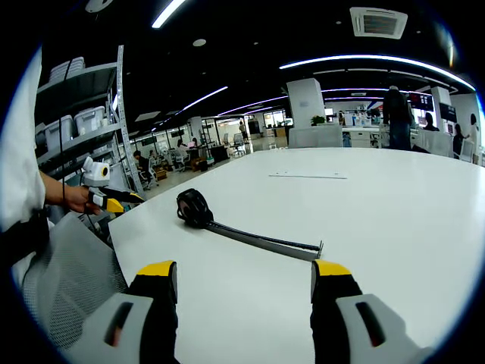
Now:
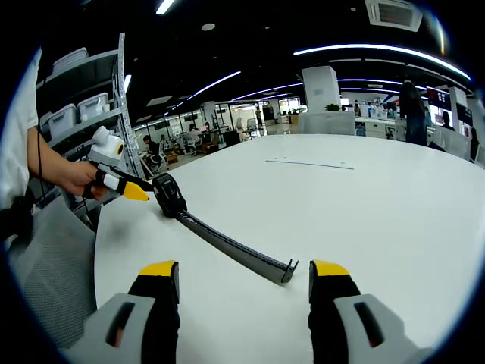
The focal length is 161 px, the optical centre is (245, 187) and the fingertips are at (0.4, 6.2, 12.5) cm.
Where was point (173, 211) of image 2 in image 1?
[201, 222]
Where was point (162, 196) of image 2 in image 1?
[190, 210]
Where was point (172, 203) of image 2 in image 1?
[200, 215]
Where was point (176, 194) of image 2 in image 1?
[205, 207]
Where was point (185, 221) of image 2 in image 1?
[218, 230]
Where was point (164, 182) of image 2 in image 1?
[194, 197]
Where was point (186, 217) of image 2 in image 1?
[217, 227]
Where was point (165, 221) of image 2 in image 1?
[192, 231]
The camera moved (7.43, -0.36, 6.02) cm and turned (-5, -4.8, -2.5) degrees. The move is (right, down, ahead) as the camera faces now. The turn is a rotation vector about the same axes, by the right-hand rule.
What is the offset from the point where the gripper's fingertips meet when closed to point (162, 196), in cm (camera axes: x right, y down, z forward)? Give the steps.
Same point in image 1: (190, 210)
Lens distortion: too large to triangulate
Estimated depth ≈ 29.4 cm
Right of the camera ≈ -16.7 cm
Down from the camera ≈ 1.9 cm
Offset = (right, down, depth) − fingertips = (-16.7, 1.9, 29.4) − (0.4, 6.2, 12.5) = (-17.1, -4.3, 16.9) cm
Between the fingers? no
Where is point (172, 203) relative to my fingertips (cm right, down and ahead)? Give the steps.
Same point in image 1: (200, 215)
Lens distortion: too large to triangulate
Estimated depth ≈ 29.6 cm
Right of the camera ≈ -14.5 cm
Down from the camera ≈ 3.3 cm
Offset = (right, down, depth) − fingertips = (-14.5, 3.3, 29.6) − (0.4, 6.2, 12.5) = (-14.9, -2.9, 17.1) cm
Between the fingers? no
